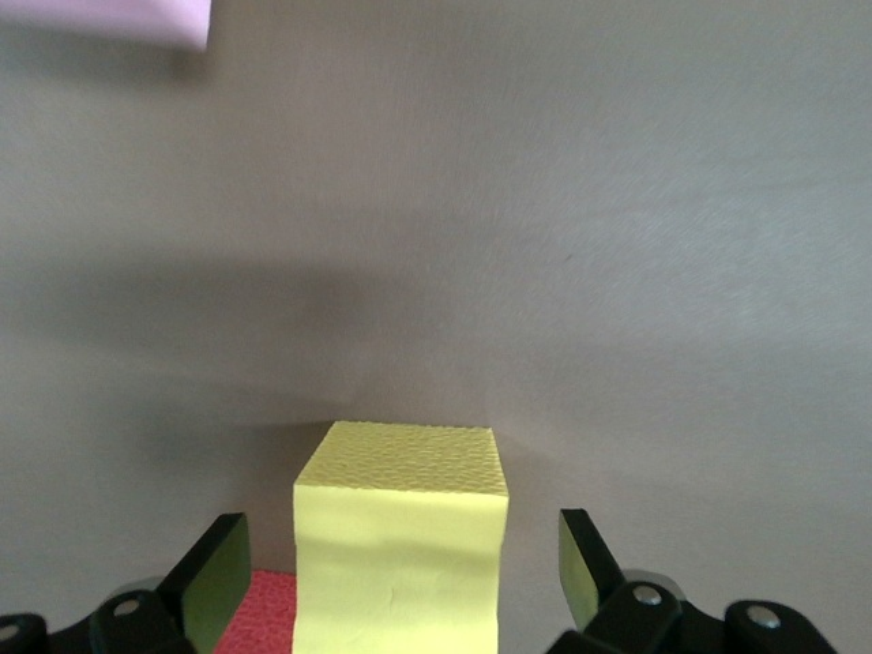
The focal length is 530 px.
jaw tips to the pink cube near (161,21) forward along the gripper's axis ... 1.7 inches
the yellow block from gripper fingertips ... 1.0 inches
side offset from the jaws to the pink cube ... left: 3.5 inches
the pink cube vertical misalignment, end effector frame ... up: 6.5 inches
